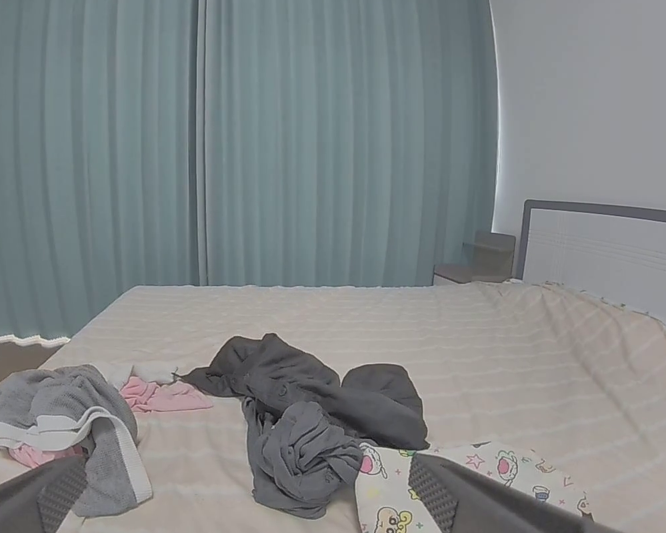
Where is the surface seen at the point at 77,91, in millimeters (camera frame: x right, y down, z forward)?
(-1284, -971, 1387)

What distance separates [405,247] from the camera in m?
2.027

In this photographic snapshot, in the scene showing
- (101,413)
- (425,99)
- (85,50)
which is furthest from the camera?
(425,99)

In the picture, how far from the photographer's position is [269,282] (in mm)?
1854

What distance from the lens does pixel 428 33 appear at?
1.846 metres

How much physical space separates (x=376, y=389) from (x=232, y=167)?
1426 millimetres

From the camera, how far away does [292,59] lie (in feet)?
5.476

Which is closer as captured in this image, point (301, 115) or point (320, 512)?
point (320, 512)

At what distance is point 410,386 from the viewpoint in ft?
2.173

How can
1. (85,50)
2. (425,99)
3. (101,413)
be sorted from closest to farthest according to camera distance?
(101,413)
(85,50)
(425,99)

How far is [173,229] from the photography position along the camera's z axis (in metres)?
1.655

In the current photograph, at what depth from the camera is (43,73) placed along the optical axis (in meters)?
1.305

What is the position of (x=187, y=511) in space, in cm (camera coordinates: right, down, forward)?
(-16.1, 29.4, 32.7)

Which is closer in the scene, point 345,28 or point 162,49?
point 162,49

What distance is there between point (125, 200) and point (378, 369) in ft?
5.125

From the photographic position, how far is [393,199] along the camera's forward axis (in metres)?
1.953

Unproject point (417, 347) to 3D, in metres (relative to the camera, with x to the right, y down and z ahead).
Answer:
(0.233, 0.214, 0.933)

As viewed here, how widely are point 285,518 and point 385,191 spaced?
175.9cm

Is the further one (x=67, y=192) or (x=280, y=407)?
(x=67, y=192)

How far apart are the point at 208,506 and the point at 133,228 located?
163.0cm

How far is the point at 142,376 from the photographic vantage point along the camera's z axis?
566 millimetres

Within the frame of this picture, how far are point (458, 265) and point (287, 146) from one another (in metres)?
1.239

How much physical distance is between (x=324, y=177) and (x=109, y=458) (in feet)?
5.495
